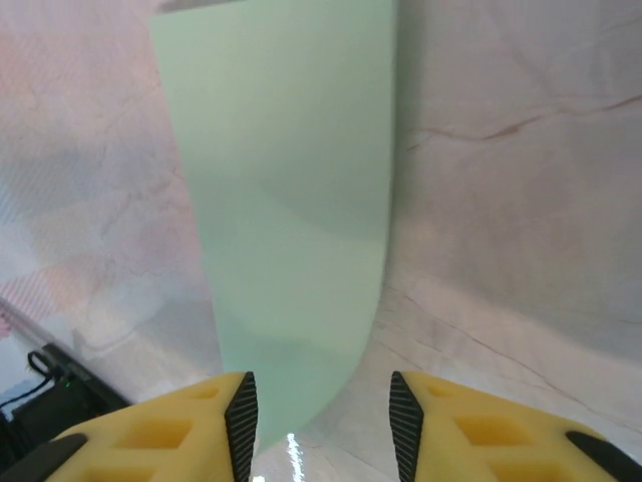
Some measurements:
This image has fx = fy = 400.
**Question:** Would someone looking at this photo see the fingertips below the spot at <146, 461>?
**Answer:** No.

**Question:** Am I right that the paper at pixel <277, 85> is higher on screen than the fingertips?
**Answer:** Yes.

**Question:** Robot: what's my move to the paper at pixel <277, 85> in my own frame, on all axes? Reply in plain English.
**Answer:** I'd say 1.4cm to the left, 6.2cm up and 6.3cm forward.

